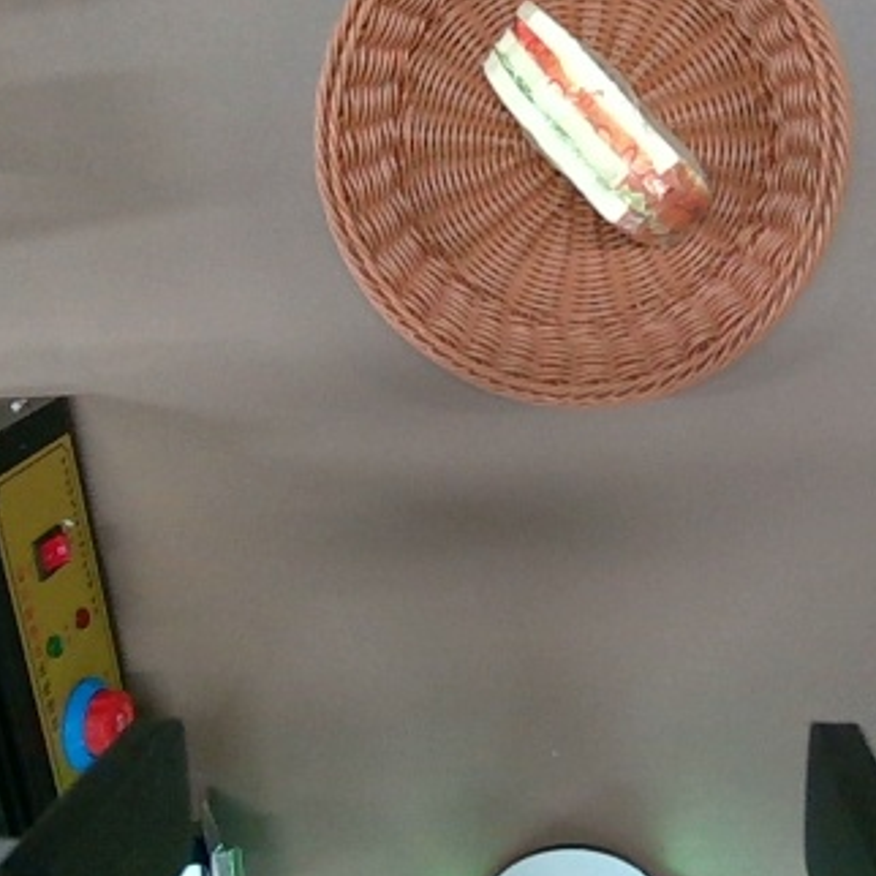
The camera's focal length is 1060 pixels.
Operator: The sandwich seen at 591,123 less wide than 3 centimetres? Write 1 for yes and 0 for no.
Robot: 0
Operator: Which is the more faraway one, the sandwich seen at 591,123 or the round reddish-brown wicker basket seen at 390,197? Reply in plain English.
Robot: Between the sandwich seen at 591,123 and the round reddish-brown wicker basket seen at 390,197, the one lying at greater depth is the round reddish-brown wicker basket.
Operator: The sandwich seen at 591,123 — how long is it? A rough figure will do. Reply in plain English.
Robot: A ruler laid along the sandwich seen at 591,123 would read about 15 centimetres.
